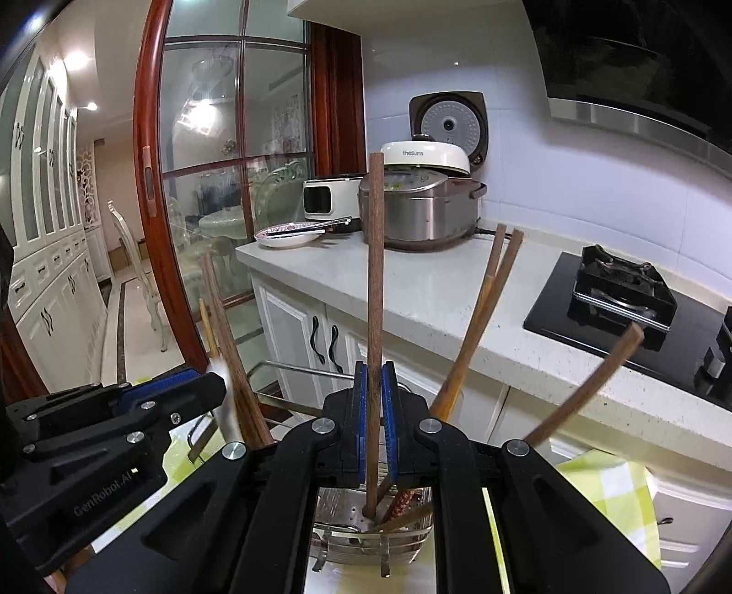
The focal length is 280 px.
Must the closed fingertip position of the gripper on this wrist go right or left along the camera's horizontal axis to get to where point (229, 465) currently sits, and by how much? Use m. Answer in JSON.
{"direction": "left", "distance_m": 0.038}

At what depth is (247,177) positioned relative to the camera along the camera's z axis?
869 millimetres

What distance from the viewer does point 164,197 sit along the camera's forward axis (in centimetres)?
66.4

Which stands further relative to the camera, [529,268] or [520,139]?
[520,139]

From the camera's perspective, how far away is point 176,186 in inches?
26.97

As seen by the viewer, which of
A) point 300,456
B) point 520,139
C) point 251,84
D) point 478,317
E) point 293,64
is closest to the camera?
point 300,456

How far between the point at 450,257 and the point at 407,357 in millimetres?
264

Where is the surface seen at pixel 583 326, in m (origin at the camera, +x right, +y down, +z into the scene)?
(0.306, 0.034, 0.317)

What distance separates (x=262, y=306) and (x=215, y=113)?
684 millimetres

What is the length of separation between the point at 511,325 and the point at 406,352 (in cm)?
17.2

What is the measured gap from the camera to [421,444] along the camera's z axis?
75 millimetres

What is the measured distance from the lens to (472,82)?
0.637 m

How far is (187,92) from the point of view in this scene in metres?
0.575

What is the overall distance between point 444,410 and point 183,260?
937 millimetres

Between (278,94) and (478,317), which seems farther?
(278,94)

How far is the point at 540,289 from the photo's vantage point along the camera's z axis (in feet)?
1.429

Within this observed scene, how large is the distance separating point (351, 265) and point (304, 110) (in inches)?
32.17

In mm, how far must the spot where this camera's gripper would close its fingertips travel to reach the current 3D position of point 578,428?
323

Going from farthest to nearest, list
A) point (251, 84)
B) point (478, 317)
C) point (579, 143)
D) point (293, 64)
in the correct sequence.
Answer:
point (293, 64) → point (251, 84) → point (579, 143) → point (478, 317)

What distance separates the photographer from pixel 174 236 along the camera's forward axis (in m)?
0.734

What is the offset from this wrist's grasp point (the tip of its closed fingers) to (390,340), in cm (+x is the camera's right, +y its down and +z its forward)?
(3.5, 2.6, 32.9)

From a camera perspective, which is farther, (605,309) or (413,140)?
(413,140)

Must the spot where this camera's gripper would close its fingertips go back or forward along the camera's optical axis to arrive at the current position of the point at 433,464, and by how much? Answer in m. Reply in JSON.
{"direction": "back", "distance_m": 0.061}

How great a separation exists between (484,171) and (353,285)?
1.973 ft

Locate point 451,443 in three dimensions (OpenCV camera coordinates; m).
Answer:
(0.024, 0.041, 0.071)

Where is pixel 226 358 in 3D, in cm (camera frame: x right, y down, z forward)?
(-9.8, 3.9, 17.6)

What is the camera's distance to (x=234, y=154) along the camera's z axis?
797 millimetres
